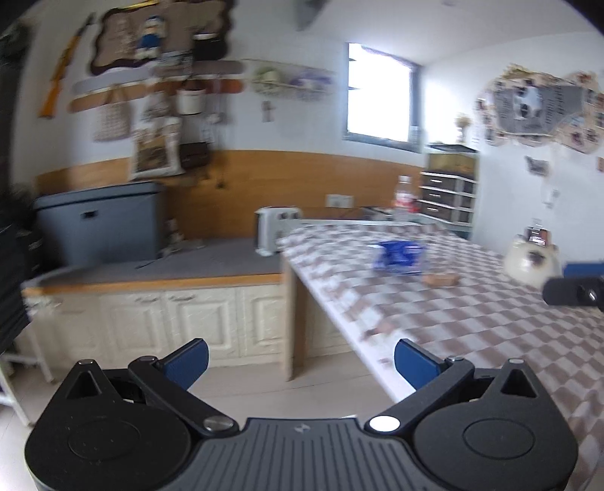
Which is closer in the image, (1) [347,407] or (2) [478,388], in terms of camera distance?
(2) [478,388]

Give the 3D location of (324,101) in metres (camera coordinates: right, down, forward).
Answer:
(0.144, -1.118, 1.553)

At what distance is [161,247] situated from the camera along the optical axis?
134.8cm

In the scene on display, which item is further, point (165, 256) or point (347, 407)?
point (165, 256)

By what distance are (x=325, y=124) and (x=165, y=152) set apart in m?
0.992

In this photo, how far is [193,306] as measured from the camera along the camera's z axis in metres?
1.183

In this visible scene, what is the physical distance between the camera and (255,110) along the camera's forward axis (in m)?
1.463

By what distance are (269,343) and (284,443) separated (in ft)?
4.412

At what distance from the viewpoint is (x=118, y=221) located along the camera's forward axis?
113.1cm

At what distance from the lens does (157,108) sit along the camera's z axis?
1.216 m

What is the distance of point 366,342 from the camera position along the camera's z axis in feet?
1.410

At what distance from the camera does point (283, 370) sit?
1321mm

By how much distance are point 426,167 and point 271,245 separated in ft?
3.726

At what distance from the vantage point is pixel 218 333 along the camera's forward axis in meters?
1.264

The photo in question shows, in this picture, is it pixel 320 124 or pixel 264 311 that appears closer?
pixel 264 311

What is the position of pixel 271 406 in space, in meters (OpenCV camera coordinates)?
(-0.127, 0.559, 1.118)

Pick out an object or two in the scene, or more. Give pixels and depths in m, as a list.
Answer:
- crumpled blue wrapper [400, 257]: 0.590 m
- cream teapot-like pot [530, 261]: 0.532 m
- checkered table [472, 321]: 0.380 m
- small brown scrap [441, 280]: 0.521 m

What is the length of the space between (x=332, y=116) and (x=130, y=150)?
4.181ft
